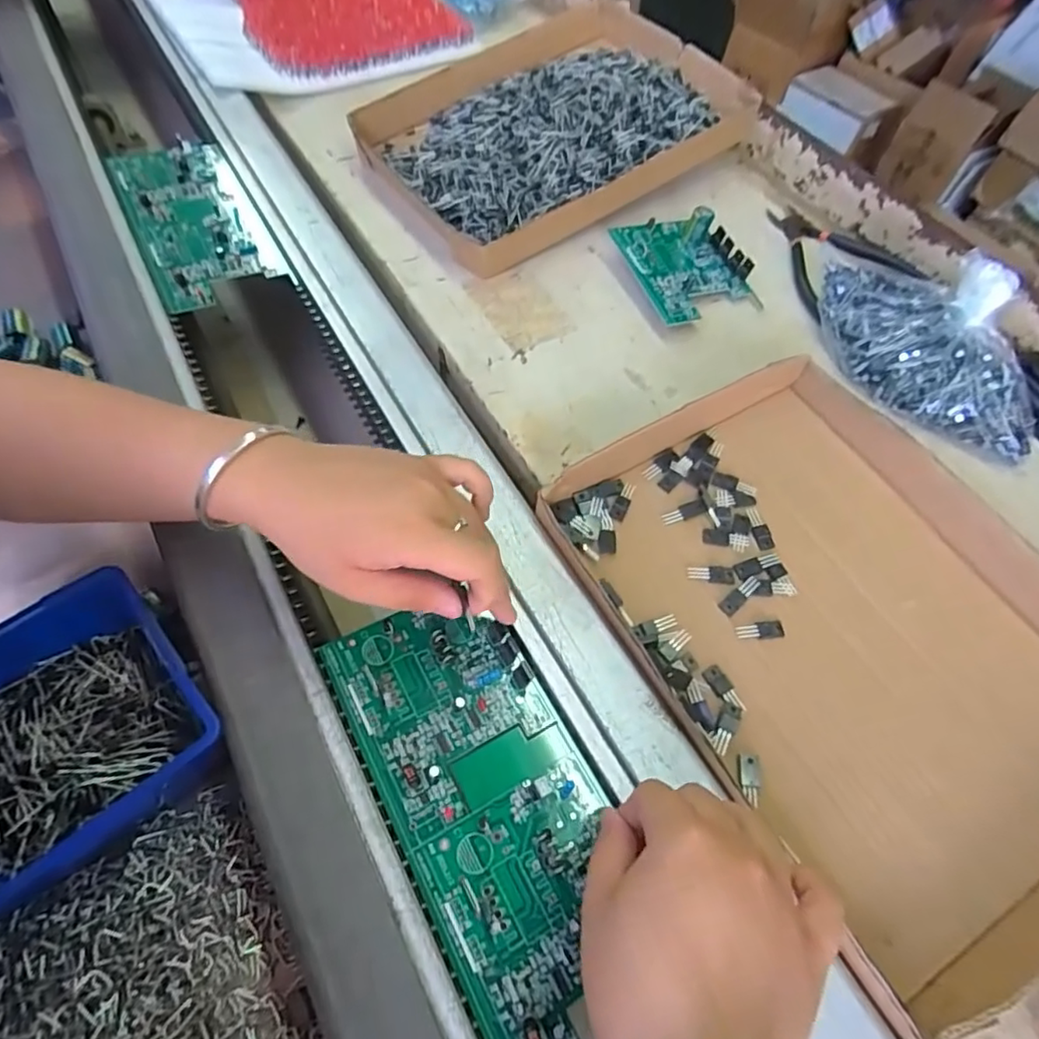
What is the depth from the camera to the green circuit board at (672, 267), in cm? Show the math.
Edges: (630, 225), (690, 324)
Real span parallel to the image plane ~ 9.5 cm
Span in the image = sqrt((690 - 630)**2 + (324 - 225)**2) = 116 px
Focal length ~ 600 px
Depth = focal length * real span / span in the image = 600 * 9.5 / 116 = 49.1 cm
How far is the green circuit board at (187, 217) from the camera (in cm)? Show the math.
Edges: (145, 150), (211, 306)
Real span parallel to the image plane ~ 14.1 cm
Span in the image = sqrt((211 - 145)**2 + (306 - 150)**2) = 169 px
Depth = focal length * real span / span in the image = 600 * 14.1 / 169 = 50.1 cm
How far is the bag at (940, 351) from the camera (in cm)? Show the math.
Edges: (819, 302), (1031, 404)
Real span parallel to the image plane ~ 16.8 cm
Span in the image = sqrt((1031 - 819)**2 + (404 - 302)**2) = 235 px
Depth = focal length * real span / span in the image = 600 * 16.8 / 235 = 42.9 cm
